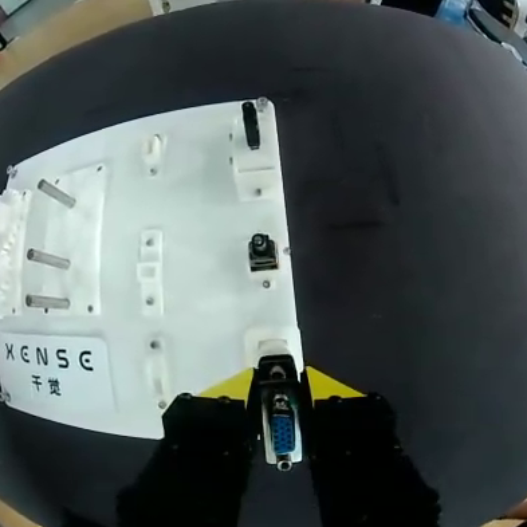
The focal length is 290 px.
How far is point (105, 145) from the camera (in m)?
0.188
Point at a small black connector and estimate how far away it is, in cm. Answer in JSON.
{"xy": [264, 248], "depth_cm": 16.1}
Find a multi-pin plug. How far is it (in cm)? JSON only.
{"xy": [282, 429], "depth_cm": 10.3}
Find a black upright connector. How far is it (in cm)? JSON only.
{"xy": [250, 125], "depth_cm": 14.9}
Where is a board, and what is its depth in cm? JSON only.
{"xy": [201, 225], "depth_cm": 18.2}
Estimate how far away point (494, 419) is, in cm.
18.1
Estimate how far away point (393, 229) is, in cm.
19.9
